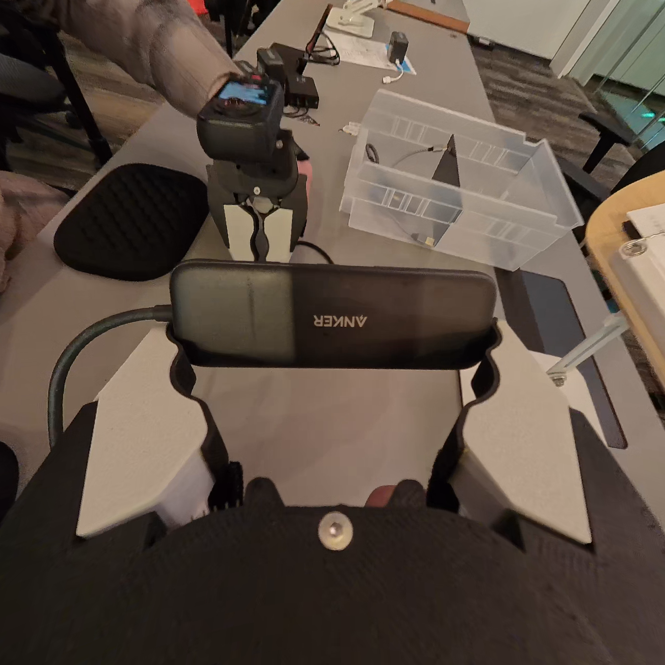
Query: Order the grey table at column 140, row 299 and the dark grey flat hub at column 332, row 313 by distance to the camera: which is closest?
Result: The dark grey flat hub.
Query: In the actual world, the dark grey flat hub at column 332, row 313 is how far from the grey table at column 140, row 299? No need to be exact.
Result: 29 cm.
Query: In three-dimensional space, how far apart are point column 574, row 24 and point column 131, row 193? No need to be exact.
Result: 571 cm.
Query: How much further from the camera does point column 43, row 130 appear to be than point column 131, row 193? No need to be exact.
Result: 103 cm.
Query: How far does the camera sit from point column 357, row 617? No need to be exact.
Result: 4 cm.
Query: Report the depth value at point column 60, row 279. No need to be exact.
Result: 30 cm.
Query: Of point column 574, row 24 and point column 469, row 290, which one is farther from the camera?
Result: Point column 574, row 24.
